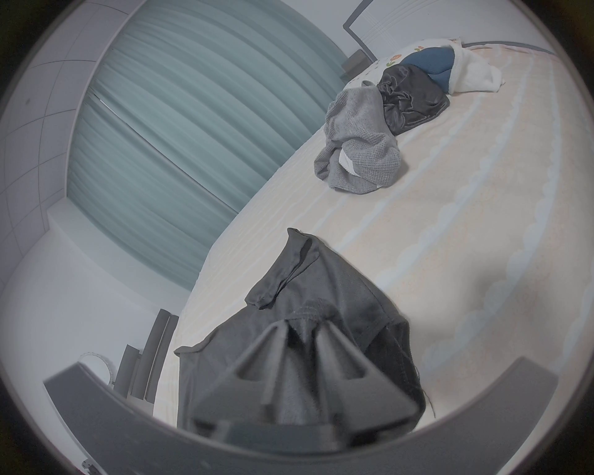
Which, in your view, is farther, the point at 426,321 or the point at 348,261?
the point at 348,261

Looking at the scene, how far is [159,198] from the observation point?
130.0 cm

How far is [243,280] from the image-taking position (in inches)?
14.24

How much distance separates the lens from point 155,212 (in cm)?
137.8

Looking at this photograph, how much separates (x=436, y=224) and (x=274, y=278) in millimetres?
218

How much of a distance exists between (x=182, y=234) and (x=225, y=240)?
106.6 cm

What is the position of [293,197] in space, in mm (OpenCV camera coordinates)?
(-10, -115, 443)

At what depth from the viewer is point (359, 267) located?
6.23 inches

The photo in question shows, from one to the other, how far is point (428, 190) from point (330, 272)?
144 mm

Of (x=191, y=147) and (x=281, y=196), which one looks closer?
(x=281, y=196)

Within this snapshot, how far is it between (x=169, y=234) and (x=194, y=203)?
0.577 m

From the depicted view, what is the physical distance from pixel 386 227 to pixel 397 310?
0.295 ft

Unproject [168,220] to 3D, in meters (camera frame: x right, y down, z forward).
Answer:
(-1.394, -0.184, 1.456)

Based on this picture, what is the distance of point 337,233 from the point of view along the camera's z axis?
21.5 centimetres

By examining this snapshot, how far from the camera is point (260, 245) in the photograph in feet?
1.325

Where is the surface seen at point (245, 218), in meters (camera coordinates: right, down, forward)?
(-0.274, -0.106, 0.835)

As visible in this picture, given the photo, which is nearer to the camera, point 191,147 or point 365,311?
point 365,311

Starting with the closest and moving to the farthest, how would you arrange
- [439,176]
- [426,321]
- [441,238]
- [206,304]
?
[426,321], [441,238], [439,176], [206,304]

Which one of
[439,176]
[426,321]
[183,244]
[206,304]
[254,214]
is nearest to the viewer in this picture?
[426,321]

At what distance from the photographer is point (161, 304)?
1.711 meters

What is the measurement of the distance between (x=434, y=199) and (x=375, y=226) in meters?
0.071

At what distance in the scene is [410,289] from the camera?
4.28 inches

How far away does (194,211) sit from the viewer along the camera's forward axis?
4.711 feet
